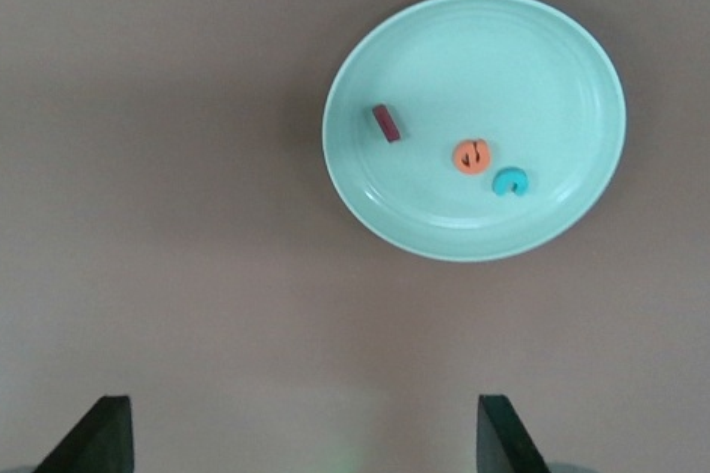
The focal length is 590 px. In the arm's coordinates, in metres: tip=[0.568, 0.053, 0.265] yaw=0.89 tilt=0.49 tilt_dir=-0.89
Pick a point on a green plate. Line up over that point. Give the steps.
Green plate: pixel (498, 68)
Spot straight below the gripper: (369, 71)
Gap right in the picture ≈ 0.083 m
Gap up in the picture ≈ 0.001 m
Picture right, in the arm's axes = (cos(yaw), sin(yaw)) = (cos(0.89), sin(0.89)) = (0.629, 0.777)
Picture up, in the arm's axes = (-sin(yaw), cos(yaw)) = (-0.777, 0.629)
Move = gap right × picture right + gap up × picture up = 0.083 × (0.629, 0.777) + 0.001 × (-0.777, 0.629) = (0.051, 0.065) m
New position = tip + move = (0.568, 0.053) + (0.051, 0.065) = (0.619, 0.118) m
Distance to move = √(0.051² + 0.065²) = 0.083 m
Lined up before the move (within 0.02 m)? 0.083 ≥ 0.02, so no
